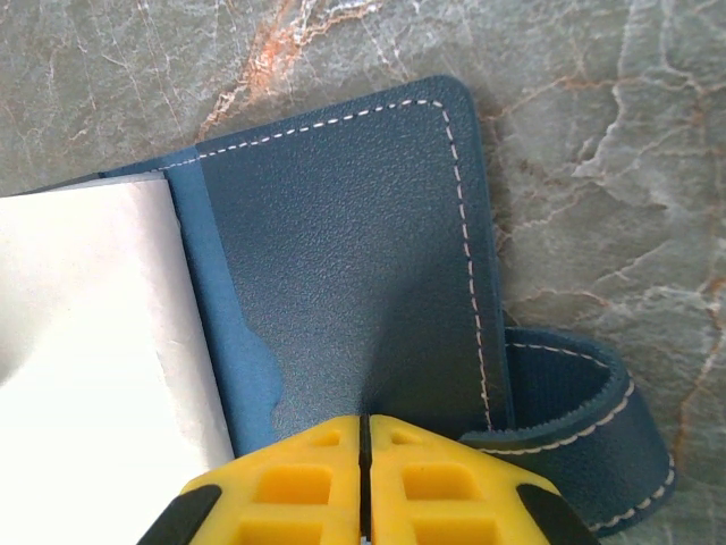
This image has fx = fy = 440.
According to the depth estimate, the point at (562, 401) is 72 millimetres from the camera.
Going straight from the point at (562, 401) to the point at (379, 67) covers 64 millimetres.
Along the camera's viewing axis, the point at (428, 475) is 70 millimetres out.
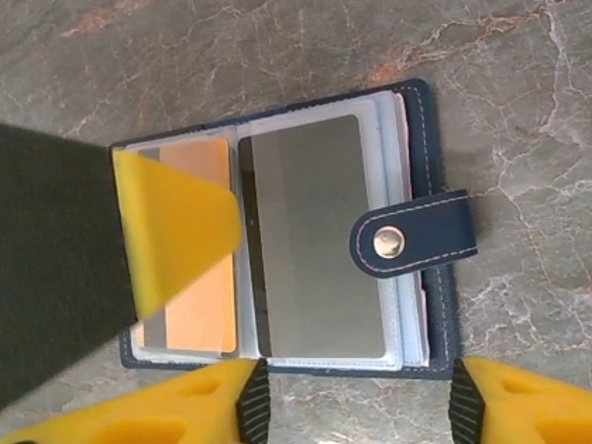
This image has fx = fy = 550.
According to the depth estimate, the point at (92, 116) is 283 millimetres from the camera.
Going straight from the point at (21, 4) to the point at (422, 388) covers 290 millimetres.
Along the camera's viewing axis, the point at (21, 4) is 312 millimetres out.
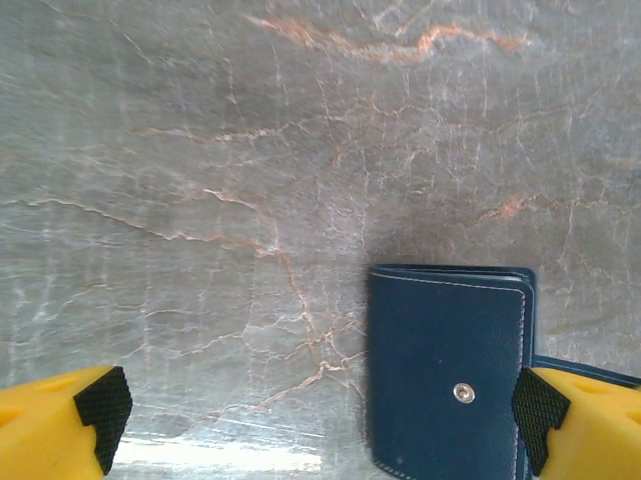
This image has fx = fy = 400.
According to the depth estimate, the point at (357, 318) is 205 millimetres from the camera.
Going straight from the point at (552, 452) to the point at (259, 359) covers 129 millimetres.
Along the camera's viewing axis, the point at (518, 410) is 92 millimetres out.
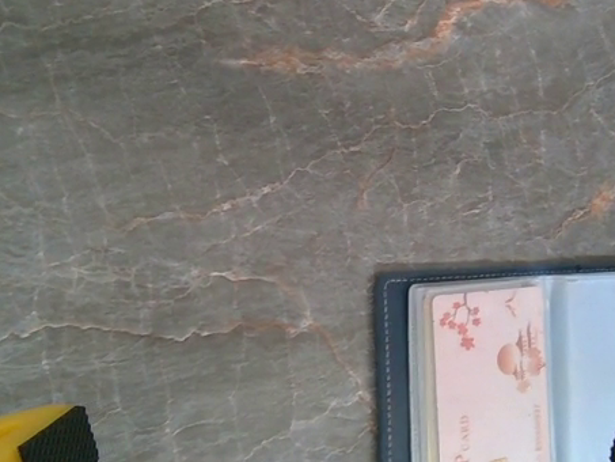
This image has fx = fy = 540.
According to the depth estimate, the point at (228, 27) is 202 millimetres from the camera.
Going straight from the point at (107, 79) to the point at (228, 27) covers 48 millimetres.
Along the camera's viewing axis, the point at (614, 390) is 234 millimetres out.
